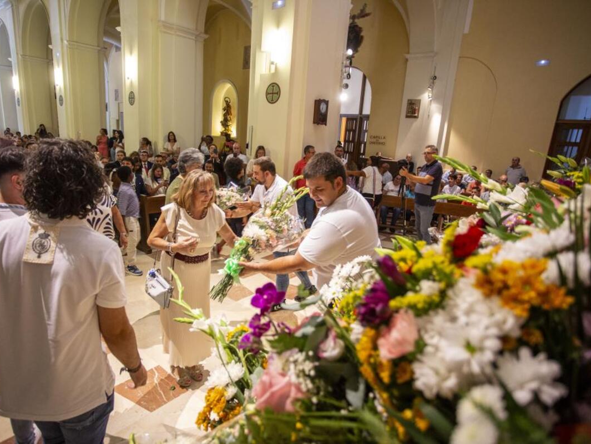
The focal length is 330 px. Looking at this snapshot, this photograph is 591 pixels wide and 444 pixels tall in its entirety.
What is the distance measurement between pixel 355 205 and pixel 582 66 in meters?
11.4

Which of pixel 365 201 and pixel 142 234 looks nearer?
pixel 365 201

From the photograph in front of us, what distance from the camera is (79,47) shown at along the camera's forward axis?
11678 millimetres

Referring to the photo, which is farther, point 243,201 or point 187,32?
point 187,32

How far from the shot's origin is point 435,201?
6117 mm

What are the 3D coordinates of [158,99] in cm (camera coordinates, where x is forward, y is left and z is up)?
(922, 387, 344)

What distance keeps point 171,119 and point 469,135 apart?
30.8ft

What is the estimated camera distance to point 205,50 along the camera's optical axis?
48.0ft

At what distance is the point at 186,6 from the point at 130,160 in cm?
517

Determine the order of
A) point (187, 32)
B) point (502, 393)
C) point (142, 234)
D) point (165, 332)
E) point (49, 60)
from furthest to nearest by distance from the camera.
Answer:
point (49, 60)
point (187, 32)
point (142, 234)
point (165, 332)
point (502, 393)

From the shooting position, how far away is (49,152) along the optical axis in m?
1.18

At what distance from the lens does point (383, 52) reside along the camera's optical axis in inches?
474

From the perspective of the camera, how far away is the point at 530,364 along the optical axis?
1.50ft

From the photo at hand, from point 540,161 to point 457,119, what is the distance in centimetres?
269

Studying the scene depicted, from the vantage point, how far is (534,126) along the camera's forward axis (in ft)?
33.9

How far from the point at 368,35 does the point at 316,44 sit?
6.77 metres

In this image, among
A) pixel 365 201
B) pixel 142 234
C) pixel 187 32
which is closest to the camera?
pixel 365 201

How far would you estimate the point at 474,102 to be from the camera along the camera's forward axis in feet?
36.0

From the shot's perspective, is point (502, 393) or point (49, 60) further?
point (49, 60)

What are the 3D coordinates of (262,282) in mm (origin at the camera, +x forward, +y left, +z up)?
(4612, 470, -840)

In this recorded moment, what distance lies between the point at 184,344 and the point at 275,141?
4852 millimetres

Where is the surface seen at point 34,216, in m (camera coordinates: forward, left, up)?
(1.20, 0.98, 0.02)

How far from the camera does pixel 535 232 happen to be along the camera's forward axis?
2.27 feet
